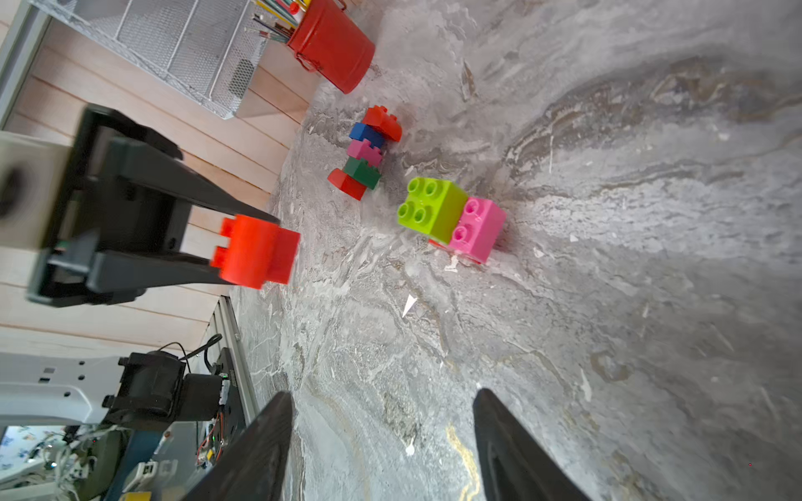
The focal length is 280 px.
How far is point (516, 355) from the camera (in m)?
0.16
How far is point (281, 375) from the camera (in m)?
0.35
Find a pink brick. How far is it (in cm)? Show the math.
Location: (477, 230)
Edges: (466, 254), (490, 201)
Size in pixels = sqrt((490 - 466)**2 + (254 - 201)**2) = 58 px
True size ~ 3.2 cm
Depth = focal length * true size / size in pixels = 280 * 3.2 / 58 = 15.4 cm
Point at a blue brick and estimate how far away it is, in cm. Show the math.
Location: (363, 132)
Edges: (352, 129), (384, 140)
Size in pixels = sqrt((384 - 352)**2 + (140 - 129)**2) = 34 px
True size ~ 4.2 cm
Depth = focal length * true size / size in pixels = 280 * 4.2 / 34 = 34.6 cm
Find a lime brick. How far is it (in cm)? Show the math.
Location: (430, 213)
Edges: (407, 195), (459, 218)
Size in pixels = sqrt((459 - 407)**2 + (218 - 195)**2) = 57 px
True size ~ 3.6 cm
Depth = focal length * true size / size in pixels = 280 * 3.6 / 57 = 17.7 cm
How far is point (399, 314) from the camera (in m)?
0.24
